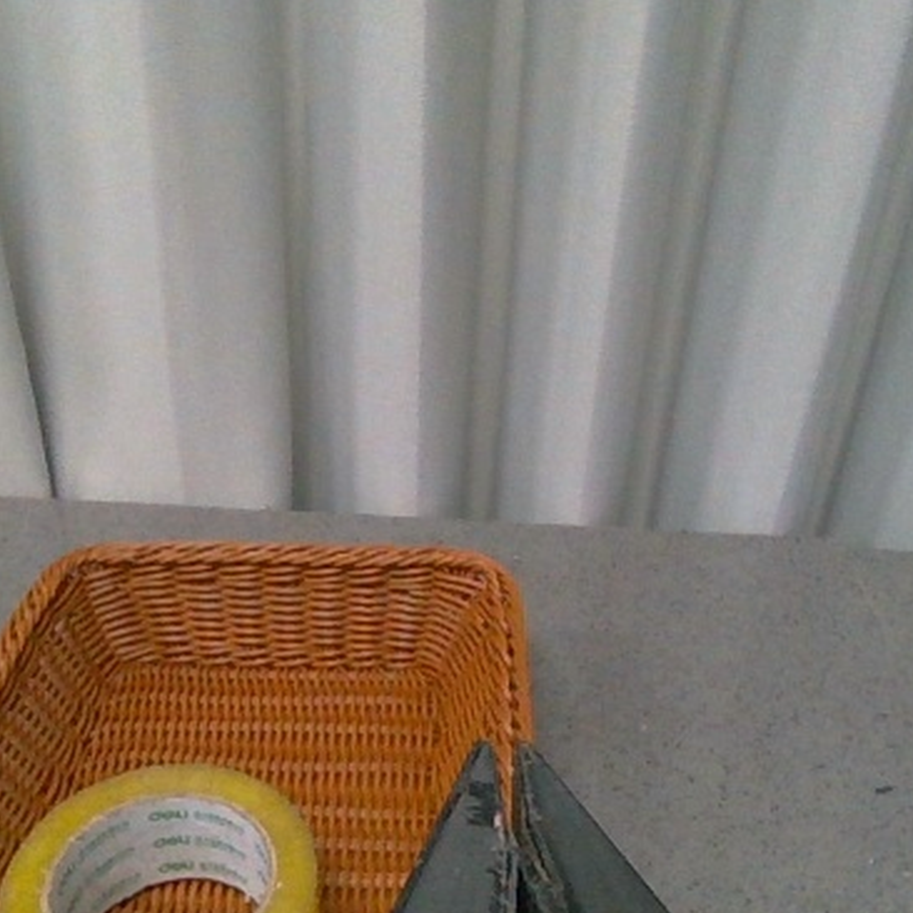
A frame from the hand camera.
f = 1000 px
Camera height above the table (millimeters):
344
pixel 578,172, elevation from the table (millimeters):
234
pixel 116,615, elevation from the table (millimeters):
40
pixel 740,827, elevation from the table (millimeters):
0
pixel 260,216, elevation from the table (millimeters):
207
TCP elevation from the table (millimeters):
273
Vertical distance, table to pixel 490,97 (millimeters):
272
